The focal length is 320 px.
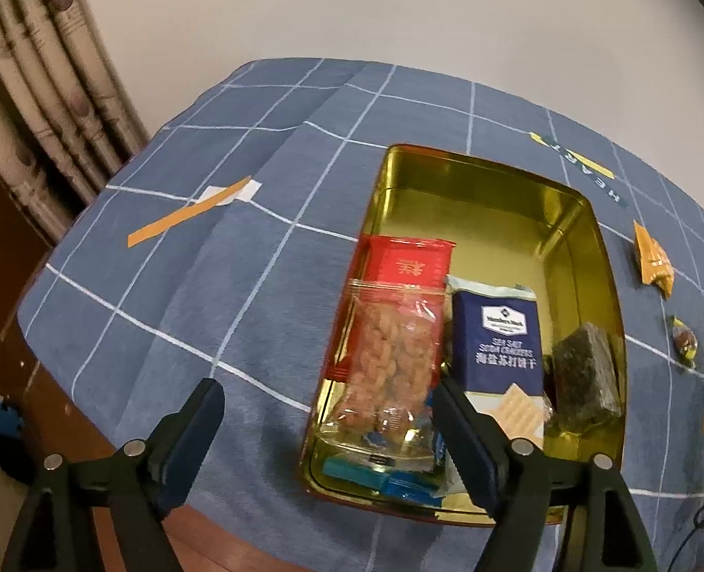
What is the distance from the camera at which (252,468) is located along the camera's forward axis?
0.503ft

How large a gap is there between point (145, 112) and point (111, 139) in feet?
0.446

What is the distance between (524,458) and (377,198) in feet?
0.580

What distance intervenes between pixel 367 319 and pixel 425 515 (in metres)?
0.103

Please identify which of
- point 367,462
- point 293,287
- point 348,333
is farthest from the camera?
point 293,287

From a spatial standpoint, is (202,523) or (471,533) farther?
(202,523)

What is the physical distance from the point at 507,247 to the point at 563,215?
6.6cm

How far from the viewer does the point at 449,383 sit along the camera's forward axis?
107mm

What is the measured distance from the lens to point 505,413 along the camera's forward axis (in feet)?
0.449

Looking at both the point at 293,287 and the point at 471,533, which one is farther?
the point at 293,287

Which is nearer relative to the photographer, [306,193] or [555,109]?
[306,193]

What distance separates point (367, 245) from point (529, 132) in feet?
1.013

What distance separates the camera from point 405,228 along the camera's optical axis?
0.789 ft

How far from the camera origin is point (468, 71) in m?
0.385

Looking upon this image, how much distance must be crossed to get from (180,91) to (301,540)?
85.2 cm

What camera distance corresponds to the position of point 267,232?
0.237m

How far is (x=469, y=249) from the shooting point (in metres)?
0.231

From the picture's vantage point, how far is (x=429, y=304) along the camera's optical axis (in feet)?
0.589

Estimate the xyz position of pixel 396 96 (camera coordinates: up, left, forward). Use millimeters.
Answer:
(250, -63, 361)

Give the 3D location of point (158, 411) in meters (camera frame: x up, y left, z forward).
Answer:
(-0.081, 0.125, 0.166)

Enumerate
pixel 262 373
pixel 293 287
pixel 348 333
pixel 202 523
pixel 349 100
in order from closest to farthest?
pixel 348 333
pixel 262 373
pixel 293 287
pixel 349 100
pixel 202 523

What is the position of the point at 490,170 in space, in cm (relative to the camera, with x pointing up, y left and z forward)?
(9.1, -11.0, 22.0)

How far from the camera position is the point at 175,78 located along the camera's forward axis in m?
0.546
